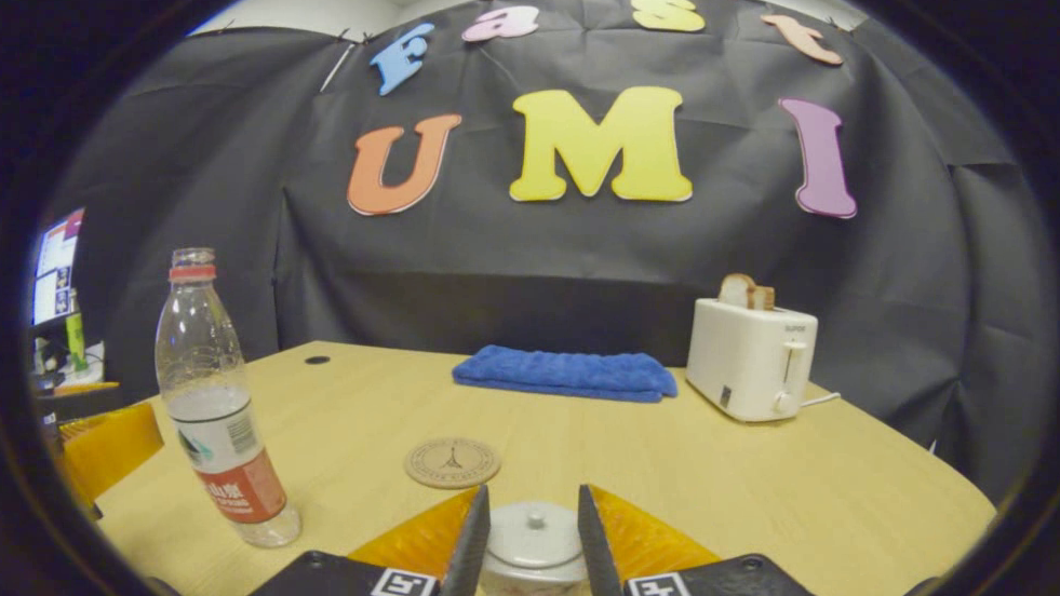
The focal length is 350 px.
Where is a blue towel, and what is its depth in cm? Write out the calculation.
Pixel: (627, 376)
Edge pixels: (460, 363), (674, 380)
Size in pixels = sqrt((674 - 460)^2 + (380 - 363)^2) = 215 px
Real size ≈ 36.8 cm
Distance from the camera = focal length * real size / size in pixels = 350 * 36.8 / 215 = 59.9 cm
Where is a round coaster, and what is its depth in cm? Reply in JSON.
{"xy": [454, 462], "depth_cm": 30.9}
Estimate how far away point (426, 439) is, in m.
0.35
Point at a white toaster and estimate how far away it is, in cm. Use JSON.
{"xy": [751, 343], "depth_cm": 39.0}
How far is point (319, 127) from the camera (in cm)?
67.7
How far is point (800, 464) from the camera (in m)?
0.28
